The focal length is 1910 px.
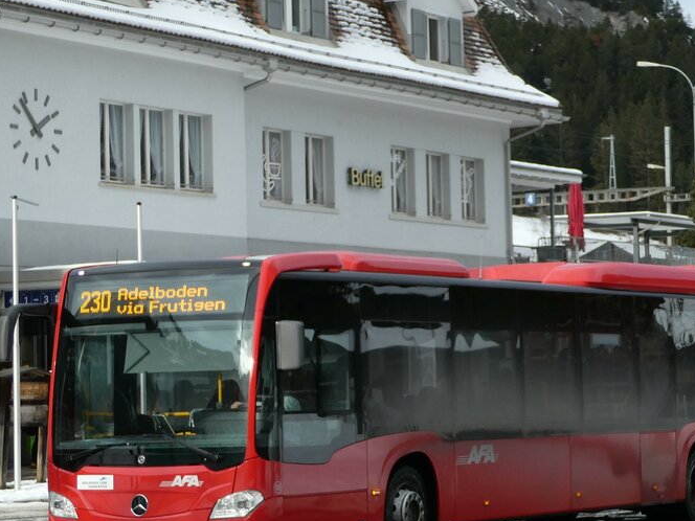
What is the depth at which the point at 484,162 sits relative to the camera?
4320 cm

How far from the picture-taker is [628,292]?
21055 mm

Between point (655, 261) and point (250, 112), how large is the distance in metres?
19.1

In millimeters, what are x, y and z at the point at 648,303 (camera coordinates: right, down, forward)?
(3385, 491, 21371)

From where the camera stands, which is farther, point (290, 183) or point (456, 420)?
point (290, 183)

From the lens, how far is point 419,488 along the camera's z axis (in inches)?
697

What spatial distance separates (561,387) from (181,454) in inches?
204

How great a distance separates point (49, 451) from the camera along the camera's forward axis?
16.9 m

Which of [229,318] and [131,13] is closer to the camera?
[229,318]

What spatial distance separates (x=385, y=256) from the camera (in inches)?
683

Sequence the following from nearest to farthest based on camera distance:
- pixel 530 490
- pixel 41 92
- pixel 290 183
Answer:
1. pixel 530 490
2. pixel 41 92
3. pixel 290 183

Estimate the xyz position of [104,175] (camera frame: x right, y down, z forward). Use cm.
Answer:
(-418, -147, 3315)

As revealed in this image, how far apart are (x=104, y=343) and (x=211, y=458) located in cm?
153

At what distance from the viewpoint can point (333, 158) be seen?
38.5 m

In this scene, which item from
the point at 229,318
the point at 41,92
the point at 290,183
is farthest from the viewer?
the point at 290,183

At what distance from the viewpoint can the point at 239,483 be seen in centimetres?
1579

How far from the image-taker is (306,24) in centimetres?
3808

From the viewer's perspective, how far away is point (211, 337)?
16.2m

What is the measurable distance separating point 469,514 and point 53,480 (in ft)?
13.2

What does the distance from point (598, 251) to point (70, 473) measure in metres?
42.6

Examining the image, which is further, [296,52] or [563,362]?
[296,52]

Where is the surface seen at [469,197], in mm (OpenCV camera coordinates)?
(2763, -1435, 43236)

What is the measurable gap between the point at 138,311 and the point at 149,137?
1797 cm
